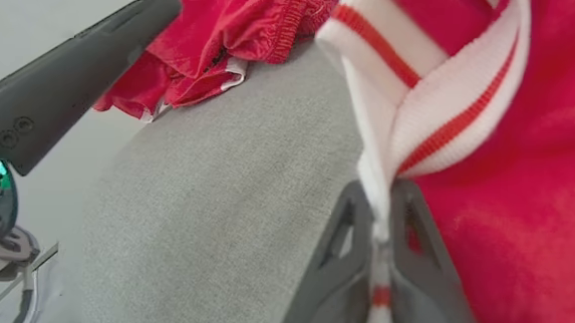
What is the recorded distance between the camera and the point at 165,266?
1.121ft

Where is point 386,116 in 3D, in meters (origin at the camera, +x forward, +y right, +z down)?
(0.111, 0.023, -0.010)

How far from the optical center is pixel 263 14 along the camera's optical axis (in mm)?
415

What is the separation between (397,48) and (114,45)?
0.114 metres

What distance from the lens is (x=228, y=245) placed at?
0.310 metres

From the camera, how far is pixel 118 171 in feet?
1.595

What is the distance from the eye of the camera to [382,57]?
0.111 meters

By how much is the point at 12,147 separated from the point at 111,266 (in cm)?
23.4

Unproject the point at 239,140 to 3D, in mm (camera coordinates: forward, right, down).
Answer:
(381, -34, -15)

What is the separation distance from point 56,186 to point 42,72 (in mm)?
940

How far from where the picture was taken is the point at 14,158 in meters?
0.174

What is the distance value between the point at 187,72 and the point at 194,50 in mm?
21

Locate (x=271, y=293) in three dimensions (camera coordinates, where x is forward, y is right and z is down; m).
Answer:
(0.260, -0.008, 0.068)

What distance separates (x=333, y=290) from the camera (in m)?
0.077

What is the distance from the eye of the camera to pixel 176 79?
0.504 meters

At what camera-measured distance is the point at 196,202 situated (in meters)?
0.364
